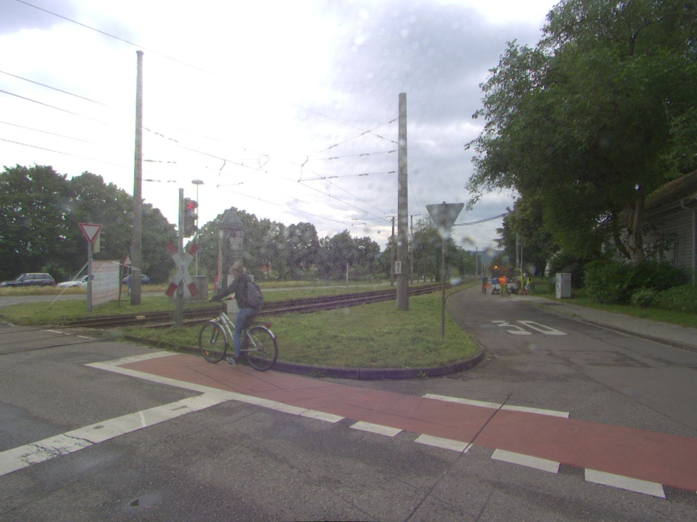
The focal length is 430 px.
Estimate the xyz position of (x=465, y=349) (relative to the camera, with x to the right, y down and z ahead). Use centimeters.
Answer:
(231, 168, 850)

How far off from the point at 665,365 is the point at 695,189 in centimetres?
1578

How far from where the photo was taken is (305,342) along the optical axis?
28.1 feet

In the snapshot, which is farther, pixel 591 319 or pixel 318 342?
pixel 591 319

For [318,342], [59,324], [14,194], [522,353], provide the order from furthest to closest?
[14,194]
[59,324]
[522,353]
[318,342]

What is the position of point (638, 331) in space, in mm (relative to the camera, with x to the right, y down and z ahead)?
(8128, 1902, 12301)

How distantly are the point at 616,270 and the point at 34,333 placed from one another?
895 inches

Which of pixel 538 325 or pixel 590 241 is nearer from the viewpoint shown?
pixel 538 325

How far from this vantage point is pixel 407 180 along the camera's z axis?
18.2m

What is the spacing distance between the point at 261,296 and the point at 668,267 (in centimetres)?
2086

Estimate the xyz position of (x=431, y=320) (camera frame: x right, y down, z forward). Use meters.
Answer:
(2.45, 1.71, 12.77)

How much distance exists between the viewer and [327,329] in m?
10.9

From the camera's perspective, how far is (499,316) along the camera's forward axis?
17.4 m

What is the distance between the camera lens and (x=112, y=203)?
54085mm

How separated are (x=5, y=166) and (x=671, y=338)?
6142cm

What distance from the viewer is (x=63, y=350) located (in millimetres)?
8237

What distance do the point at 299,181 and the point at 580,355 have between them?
1263cm

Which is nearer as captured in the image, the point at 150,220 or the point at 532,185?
the point at 532,185

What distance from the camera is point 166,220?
5926cm

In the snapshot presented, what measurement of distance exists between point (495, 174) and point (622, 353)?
16.3m

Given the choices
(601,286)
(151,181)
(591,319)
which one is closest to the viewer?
(591,319)

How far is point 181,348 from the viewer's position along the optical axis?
8440mm

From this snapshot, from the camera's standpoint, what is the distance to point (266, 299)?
695 cm
